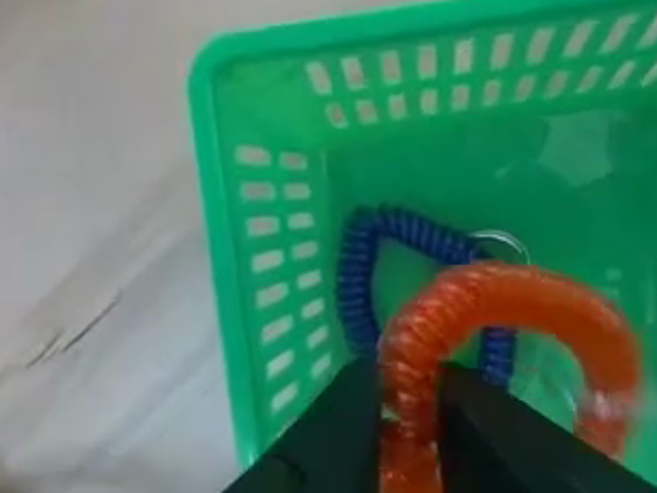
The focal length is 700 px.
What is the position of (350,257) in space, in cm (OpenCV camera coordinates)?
(0.5, 0.3, 17.3)

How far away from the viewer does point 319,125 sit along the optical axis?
162 mm

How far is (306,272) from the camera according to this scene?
0.16 meters

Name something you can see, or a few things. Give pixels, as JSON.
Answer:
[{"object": "ring", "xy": [408, 427]}]

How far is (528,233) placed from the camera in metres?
0.17

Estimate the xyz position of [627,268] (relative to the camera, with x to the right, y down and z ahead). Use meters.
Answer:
(0.072, 0.005, 0.167)

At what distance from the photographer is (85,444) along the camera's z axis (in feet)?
0.63

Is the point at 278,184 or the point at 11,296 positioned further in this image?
the point at 11,296

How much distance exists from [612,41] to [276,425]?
9.7 centimetres

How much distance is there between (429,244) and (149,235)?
7.4 cm

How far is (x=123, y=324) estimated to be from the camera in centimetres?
18.9

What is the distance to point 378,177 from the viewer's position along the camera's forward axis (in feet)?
0.57

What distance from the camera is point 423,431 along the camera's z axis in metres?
0.10

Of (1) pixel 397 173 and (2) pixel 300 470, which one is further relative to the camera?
(1) pixel 397 173

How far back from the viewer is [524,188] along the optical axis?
0.555 ft

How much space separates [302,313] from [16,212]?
0.297 ft

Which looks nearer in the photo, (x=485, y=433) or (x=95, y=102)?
(x=485, y=433)

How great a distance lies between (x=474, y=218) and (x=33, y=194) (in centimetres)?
11.8
